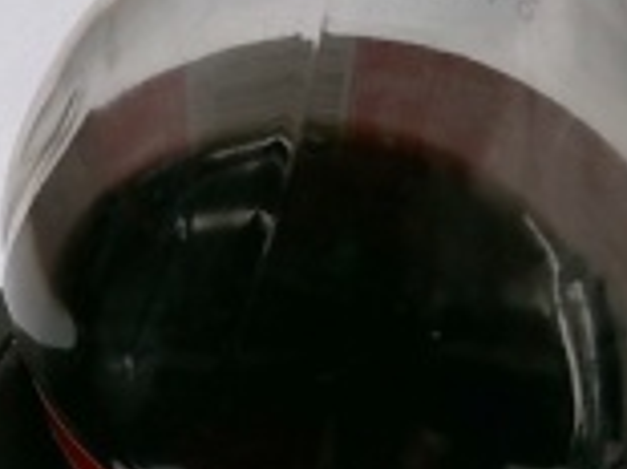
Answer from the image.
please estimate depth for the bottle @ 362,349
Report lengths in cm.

The camera is 7.0 cm from the bottle @ 362,349.

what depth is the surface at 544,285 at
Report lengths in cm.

About 7.4 cm.

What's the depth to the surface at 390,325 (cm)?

Around 7.0 cm.

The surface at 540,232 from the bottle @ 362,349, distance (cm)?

They're about 1.8 cm apart.

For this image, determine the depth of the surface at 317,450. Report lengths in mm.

I'd say 71 mm.

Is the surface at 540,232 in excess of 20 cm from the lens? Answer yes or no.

no

